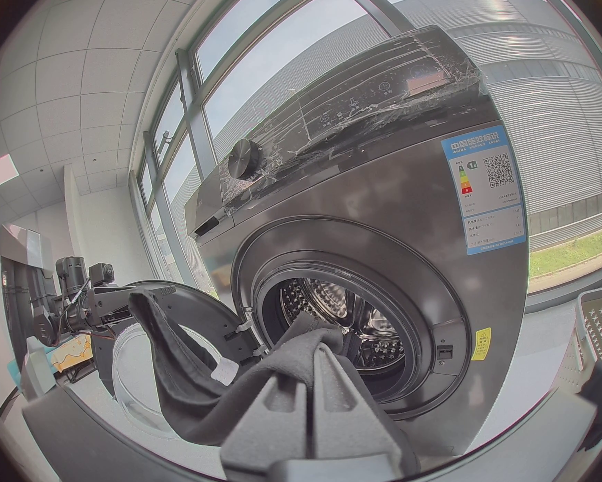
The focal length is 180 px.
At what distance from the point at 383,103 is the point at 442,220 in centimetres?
12.1

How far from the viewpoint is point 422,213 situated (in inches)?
5.84

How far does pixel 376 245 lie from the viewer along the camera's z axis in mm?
186

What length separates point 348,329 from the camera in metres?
0.587

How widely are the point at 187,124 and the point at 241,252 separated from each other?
1602mm

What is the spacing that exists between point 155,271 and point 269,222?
3533 mm

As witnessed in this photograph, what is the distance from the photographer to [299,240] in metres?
0.246

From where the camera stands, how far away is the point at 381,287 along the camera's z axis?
0.656 ft

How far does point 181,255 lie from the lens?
2179 mm

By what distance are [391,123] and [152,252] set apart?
3.766 metres

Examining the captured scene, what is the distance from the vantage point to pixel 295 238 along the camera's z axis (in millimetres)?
248

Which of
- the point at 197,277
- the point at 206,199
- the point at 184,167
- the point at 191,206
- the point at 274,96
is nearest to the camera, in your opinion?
the point at 206,199

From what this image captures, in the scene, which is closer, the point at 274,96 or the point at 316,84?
the point at 316,84

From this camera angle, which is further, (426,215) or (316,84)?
(316,84)

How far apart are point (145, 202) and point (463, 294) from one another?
4161 millimetres

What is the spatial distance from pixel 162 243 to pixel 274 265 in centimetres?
337.7

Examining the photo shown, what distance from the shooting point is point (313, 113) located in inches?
6.86

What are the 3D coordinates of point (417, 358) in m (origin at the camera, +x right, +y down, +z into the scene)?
(0.162, 0.162, 0.190)

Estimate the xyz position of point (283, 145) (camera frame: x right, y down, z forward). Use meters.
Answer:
(-0.022, -0.116, 0.203)

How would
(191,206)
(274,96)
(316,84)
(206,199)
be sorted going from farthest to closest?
(274,96)
(191,206)
(206,199)
(316,84)

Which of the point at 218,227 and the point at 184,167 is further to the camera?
the point at 184,167

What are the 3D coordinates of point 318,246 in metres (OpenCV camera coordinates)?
(0.023, 0.007, 0.233)

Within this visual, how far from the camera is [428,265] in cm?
15.7
